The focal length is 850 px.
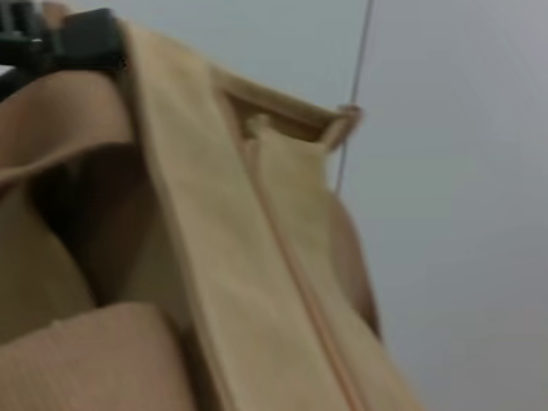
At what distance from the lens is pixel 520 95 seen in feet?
1.955

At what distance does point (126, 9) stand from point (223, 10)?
111 millimetres

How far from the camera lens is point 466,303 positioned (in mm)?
589

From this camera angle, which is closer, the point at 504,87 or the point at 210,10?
the point at 504,87

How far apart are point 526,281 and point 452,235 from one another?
60mm

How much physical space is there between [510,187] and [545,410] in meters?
0.148

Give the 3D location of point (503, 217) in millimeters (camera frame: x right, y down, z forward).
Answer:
(157, 8, 587)

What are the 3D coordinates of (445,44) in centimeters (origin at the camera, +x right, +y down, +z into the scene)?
(12.6, -11.9, 63.2)

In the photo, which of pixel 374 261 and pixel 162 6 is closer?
pixel 374 261

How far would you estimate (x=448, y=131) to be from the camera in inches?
24.34

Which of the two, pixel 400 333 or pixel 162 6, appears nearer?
pixel 400 333

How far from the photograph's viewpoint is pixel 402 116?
638mm

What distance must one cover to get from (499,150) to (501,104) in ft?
0.110

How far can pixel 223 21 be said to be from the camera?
74.0 centimetres

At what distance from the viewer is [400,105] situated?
2.103ft

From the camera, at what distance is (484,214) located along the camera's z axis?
1.946 ft

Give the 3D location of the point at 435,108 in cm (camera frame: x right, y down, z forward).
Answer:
(11.8, -7.1, 62.7)

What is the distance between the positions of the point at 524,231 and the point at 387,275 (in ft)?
0.337

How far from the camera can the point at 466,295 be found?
59.0 cm

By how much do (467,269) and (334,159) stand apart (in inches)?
5.44

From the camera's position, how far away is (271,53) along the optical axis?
708 mm
